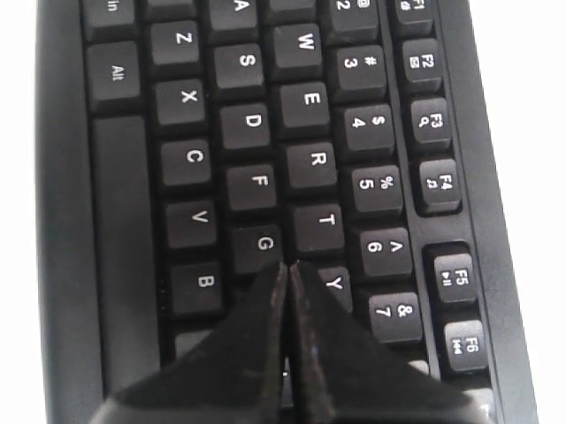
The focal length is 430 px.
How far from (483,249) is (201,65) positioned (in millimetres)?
101

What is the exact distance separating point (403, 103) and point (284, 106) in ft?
0.120

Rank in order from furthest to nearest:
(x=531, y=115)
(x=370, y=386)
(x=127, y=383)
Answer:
1. (x=531, y=115)
2. (x=127, y=383)
3. (x=370, y=386)

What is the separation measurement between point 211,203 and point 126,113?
3.8 centimetres

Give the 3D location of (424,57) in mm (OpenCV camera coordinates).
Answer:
(43, -42, 134)

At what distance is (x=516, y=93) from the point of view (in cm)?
15.5

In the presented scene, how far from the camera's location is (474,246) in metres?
0.131

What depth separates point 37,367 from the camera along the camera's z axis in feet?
0.459

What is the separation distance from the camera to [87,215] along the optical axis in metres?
0.131

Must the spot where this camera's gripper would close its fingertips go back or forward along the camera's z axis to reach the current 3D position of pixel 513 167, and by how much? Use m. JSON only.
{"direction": "forward", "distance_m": 0.032}

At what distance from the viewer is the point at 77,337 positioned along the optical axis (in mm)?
127

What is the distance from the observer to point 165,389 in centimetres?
5.9

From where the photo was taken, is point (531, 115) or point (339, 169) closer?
point (339, 169)

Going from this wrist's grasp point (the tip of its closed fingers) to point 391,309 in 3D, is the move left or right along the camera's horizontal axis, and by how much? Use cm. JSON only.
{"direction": "right", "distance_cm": 2.9}

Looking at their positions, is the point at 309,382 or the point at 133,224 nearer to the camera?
the point at 309,382

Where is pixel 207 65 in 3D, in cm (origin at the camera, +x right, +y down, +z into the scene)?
(-2.3, -4.0, 13.5)

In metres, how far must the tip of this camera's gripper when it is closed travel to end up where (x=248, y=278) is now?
0.016

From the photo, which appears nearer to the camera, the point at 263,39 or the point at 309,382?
the point at 309,382

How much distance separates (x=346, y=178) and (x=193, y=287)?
0.055 meters

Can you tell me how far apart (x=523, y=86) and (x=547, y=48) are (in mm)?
17

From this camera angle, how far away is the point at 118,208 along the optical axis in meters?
0.129

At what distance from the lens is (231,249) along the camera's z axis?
12.7 centimetres

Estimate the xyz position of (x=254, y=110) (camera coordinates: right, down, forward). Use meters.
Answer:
(-0.009, -0.025, 0.132)

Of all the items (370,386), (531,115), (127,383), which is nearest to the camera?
(370,386)

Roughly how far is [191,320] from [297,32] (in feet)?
0.302

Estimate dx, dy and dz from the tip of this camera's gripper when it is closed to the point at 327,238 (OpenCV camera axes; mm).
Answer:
(12, -21, 8)

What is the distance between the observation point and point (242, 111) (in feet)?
0.433
